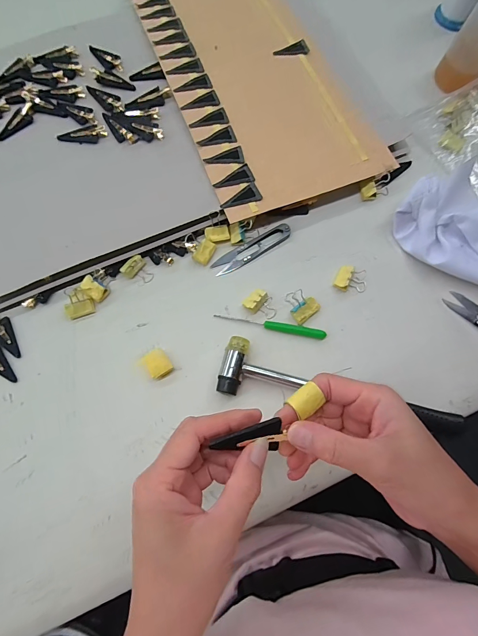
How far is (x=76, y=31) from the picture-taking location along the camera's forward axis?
0.47m

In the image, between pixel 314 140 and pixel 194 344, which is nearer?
pixel 194 344

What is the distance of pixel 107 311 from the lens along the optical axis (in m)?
0.38

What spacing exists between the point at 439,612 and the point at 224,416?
6.80 inches

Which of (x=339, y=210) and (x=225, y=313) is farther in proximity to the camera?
(x=339, y=210)

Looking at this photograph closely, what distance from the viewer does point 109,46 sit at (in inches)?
17.85

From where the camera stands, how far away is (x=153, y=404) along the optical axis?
34.8 centimetres

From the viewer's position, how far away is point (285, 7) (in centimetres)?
47.7

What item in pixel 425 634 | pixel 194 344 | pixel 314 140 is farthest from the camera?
pixel 314 140

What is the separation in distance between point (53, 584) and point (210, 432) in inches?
9.39

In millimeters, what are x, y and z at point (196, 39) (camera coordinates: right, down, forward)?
(-57, -373, 446)

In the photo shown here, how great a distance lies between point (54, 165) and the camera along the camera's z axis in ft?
1.34

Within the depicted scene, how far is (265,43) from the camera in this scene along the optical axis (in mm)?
450

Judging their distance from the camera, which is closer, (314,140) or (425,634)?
(425,634)

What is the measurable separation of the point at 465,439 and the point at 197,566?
1779 mm

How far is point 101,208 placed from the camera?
407mm

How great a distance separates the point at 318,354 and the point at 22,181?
404 millimetres

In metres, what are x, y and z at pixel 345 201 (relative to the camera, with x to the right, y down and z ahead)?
(0.133, -0.146, 0.417)

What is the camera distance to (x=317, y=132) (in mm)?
415

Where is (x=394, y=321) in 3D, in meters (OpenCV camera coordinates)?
(0.173, 0.004, 0.372)

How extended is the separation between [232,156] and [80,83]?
0.765 ft

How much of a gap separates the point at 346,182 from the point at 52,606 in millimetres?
519

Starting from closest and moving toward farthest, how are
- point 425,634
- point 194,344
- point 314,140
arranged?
point 425,634
point 194,344
point 314,140
